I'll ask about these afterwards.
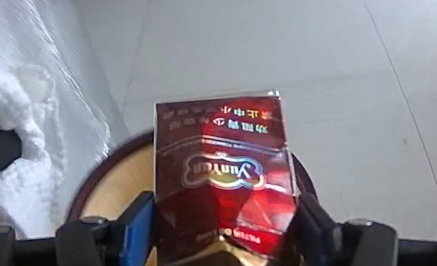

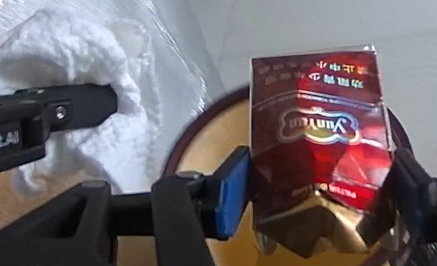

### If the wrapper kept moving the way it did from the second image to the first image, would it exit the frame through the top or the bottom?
the bottom

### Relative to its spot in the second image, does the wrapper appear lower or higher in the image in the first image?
lower

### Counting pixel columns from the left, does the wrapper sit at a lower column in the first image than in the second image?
yes

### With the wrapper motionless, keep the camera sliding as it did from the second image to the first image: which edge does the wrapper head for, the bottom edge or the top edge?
the bottom edge

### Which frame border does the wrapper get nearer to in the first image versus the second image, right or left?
left

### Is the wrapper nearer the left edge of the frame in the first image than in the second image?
yes

